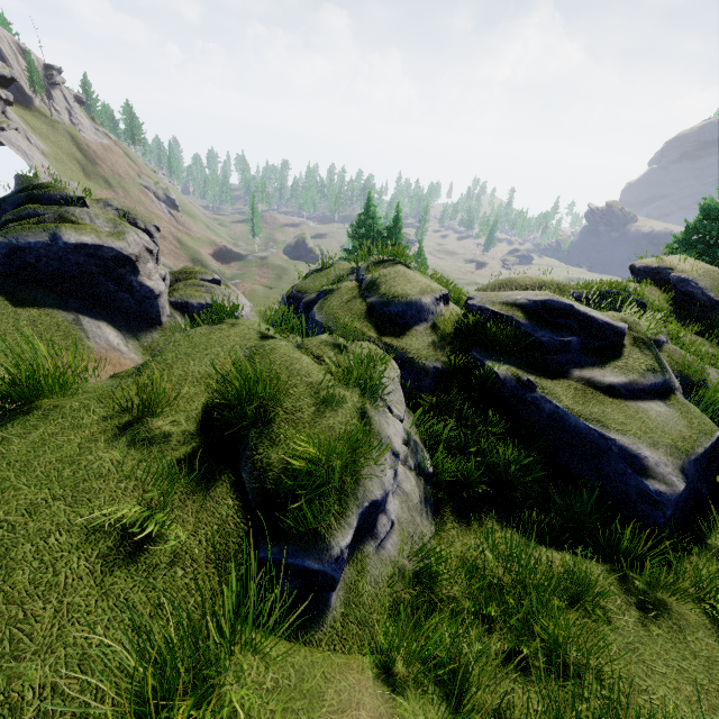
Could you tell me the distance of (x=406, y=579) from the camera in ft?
14.1

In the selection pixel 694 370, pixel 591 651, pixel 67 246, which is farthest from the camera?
pixel 67 246

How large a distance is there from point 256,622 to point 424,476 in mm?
4195

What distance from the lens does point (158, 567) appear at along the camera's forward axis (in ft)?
10.2

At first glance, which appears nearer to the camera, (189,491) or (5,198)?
(189,491)

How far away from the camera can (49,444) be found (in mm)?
3660

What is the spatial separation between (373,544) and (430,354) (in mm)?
4992

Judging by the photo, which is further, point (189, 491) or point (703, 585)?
point (703, 585)

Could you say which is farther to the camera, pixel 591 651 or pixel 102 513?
pixel 591 651

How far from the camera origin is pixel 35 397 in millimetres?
4285

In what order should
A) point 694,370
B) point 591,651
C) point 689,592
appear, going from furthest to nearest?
point 694,370
point 689,592
point 591,651

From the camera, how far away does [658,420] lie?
6457mm

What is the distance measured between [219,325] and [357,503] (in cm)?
449

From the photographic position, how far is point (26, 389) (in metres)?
4.05

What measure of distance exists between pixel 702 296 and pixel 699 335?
2194 millimetres

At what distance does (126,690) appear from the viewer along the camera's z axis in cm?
248

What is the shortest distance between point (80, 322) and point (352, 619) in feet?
52.4

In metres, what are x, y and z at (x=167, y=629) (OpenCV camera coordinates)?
(-1.44, 2.03, 2.70)

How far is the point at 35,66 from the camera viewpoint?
6400cm

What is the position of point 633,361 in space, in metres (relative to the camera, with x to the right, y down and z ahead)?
(5.67, 0.03, 7.45)

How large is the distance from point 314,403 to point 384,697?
3.04 metres

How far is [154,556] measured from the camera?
3.15 meters

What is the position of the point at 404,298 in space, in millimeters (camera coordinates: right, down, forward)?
(1115, -1501, 8812)
